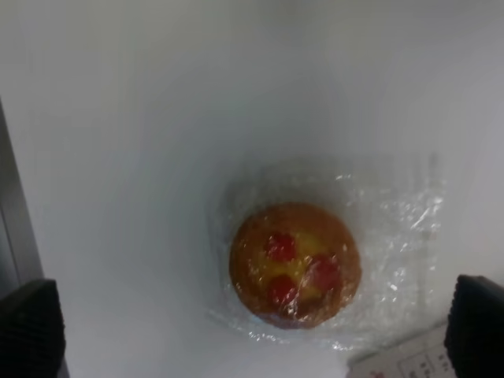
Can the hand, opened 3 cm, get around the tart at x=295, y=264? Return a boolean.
False
